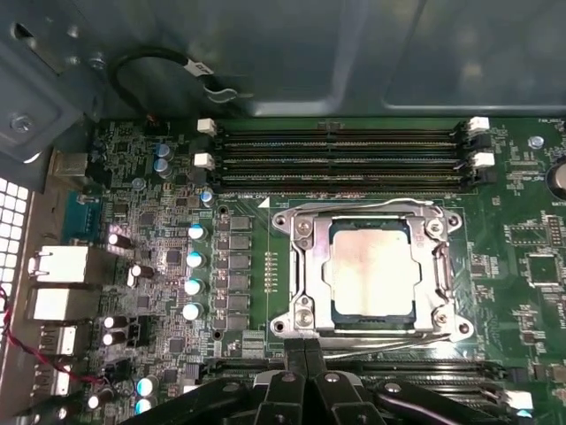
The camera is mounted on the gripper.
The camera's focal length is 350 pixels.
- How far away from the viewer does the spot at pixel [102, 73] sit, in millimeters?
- 164 millimeters
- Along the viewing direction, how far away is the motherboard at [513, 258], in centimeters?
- 18.5 centimeters
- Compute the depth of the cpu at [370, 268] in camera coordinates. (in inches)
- 7.0 inches
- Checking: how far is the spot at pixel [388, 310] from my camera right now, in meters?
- 0.173 meters
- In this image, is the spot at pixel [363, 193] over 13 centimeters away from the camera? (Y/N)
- Y
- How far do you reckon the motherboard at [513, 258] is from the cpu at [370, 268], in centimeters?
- 7.9 centimeters
